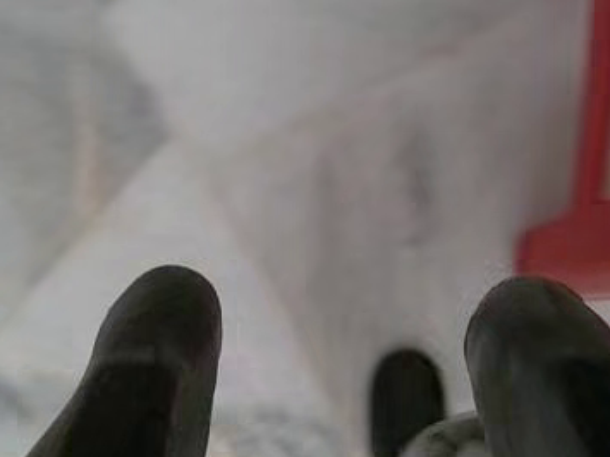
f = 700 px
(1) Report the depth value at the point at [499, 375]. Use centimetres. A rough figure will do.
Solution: about 9 centimetres
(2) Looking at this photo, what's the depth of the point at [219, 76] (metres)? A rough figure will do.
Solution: about 0.66 metres
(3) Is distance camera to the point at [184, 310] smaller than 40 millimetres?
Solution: nope
